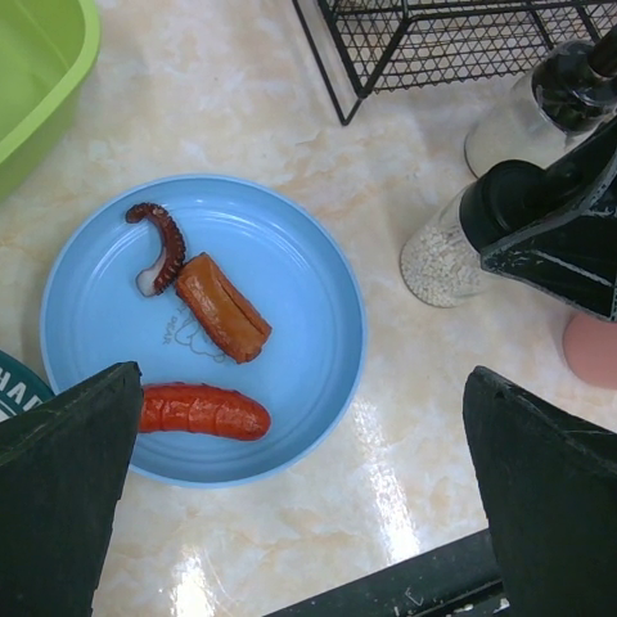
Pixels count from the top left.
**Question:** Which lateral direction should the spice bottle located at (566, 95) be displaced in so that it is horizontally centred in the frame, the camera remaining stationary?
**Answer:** Left

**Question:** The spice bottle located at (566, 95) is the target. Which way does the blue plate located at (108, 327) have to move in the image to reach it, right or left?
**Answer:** Right

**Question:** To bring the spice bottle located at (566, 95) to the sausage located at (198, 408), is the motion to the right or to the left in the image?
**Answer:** Left

